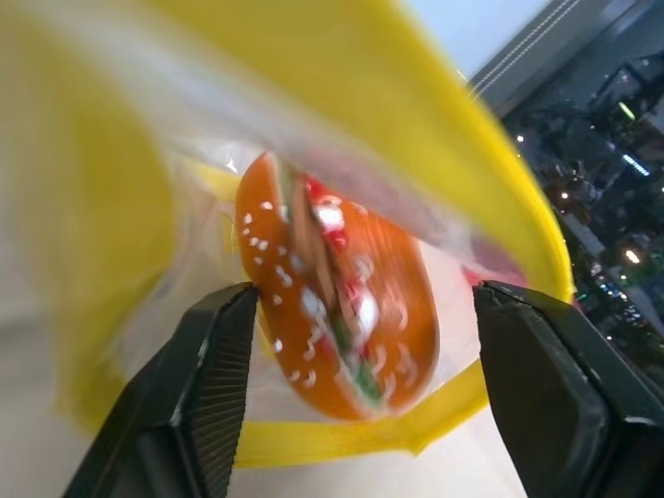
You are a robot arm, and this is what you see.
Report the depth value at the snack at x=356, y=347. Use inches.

approx. 3.7in

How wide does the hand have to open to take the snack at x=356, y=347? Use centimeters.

approx. 4.1cm

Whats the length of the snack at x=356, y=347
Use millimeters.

approx. 61mm

